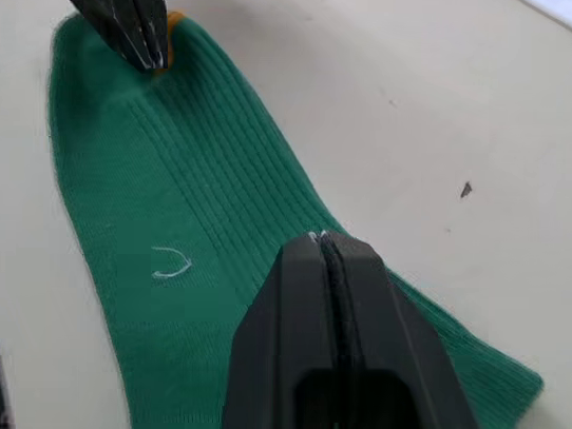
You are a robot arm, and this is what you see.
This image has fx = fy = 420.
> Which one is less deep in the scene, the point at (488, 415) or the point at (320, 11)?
the point at (488, 415)
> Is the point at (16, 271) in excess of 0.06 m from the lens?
yes
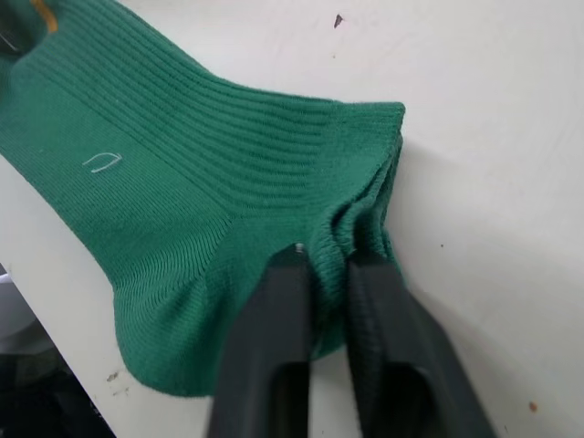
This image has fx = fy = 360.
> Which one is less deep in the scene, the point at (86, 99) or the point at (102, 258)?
the point at (102, 258)
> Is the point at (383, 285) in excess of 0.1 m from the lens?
no
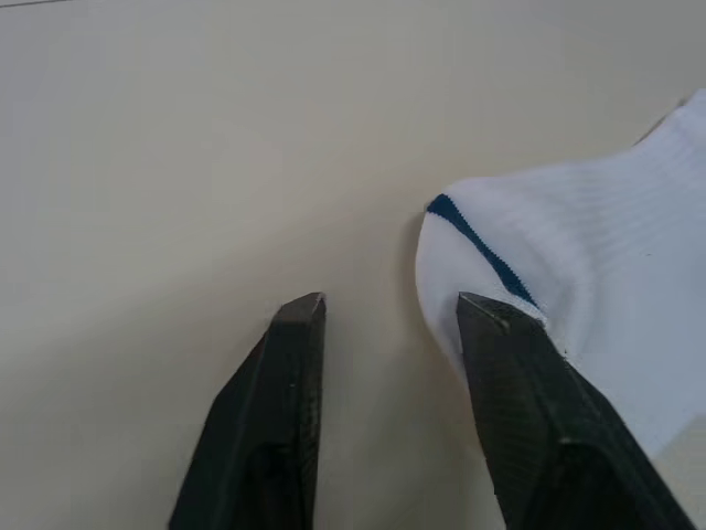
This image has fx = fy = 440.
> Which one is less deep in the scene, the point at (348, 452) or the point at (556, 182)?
the point at (348, 452)
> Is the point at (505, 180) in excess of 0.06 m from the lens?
yes
